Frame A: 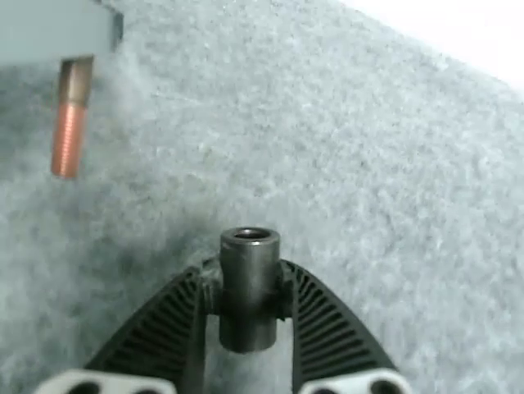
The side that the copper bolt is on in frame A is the left.
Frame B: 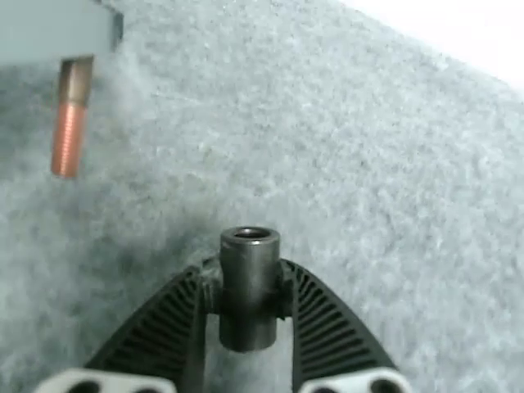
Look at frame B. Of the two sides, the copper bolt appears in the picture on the left.
